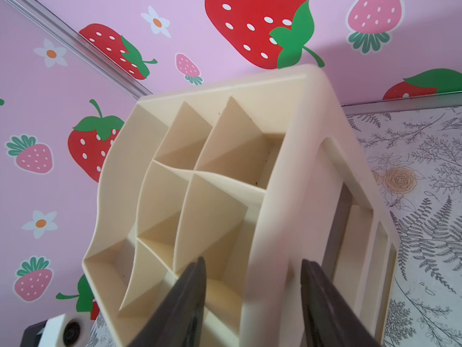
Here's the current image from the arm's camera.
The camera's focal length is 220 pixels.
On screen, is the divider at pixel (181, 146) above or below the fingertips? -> In the image, the divider at pixel (181, 146) is above the fingertips.
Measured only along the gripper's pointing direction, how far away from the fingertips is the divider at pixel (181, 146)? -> Around 0.103 m forward.
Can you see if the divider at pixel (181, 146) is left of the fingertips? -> Yes.
